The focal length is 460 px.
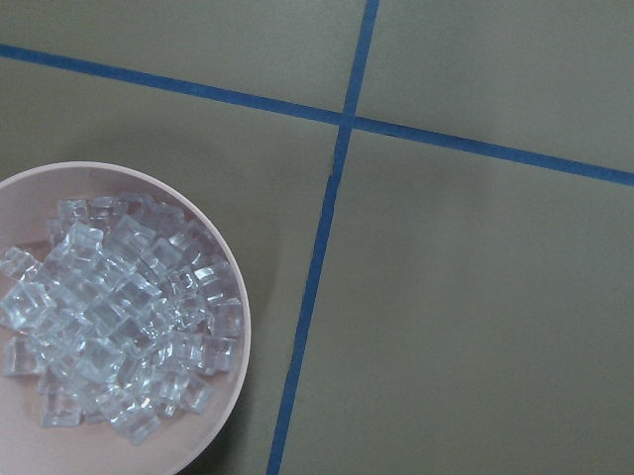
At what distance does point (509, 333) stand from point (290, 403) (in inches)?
7.22

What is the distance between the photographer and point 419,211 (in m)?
0.366

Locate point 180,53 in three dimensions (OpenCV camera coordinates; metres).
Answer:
(-0.110, -0.146, 0.366)

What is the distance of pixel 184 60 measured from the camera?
0.366 meters

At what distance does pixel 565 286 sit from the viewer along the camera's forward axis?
1.200 ft

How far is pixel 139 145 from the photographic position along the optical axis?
0.366 m

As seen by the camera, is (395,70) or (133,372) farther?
(395,70)

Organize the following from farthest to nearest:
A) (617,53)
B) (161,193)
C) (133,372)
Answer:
(617,53), (133,372), (161,193)

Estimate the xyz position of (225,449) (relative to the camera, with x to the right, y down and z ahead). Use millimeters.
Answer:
(-74, 171, 366)

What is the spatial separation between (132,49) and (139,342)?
23.0cm

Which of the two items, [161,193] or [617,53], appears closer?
[161,193]

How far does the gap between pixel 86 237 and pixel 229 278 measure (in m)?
0.101

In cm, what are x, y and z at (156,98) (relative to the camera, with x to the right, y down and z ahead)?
(-13.0, -11.0, 36.6)

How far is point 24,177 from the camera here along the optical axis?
27.2 centimetres

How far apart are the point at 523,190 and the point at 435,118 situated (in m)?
0.091

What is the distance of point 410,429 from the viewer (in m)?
0.366

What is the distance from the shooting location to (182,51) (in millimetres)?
366

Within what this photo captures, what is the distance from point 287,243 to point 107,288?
134 millimetres

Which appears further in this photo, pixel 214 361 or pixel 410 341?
pixel 410 341

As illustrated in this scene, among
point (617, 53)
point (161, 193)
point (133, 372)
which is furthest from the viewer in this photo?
point (617, 53)

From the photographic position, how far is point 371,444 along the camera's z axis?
0.366 m

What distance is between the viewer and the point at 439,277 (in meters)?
0.366

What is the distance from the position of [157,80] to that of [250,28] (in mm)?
85
